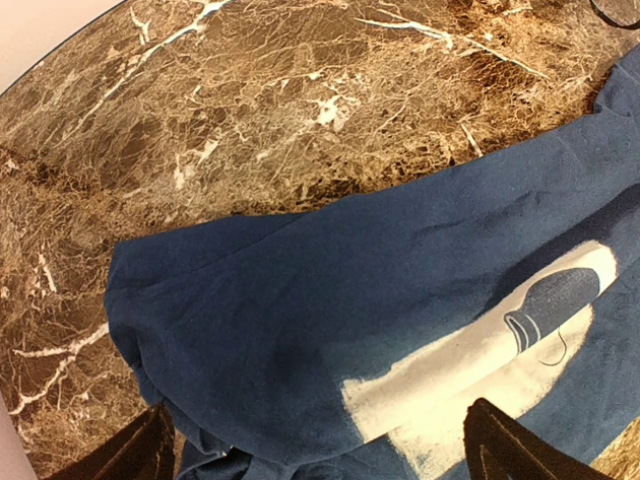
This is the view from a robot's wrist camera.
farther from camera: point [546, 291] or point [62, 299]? Point [62, 299].
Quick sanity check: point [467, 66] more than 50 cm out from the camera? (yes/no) No.
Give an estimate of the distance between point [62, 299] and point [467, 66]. ~37.5 cm.
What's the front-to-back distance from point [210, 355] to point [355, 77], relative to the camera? ~8.3 cm.
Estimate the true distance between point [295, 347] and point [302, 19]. ~24.9 cm.
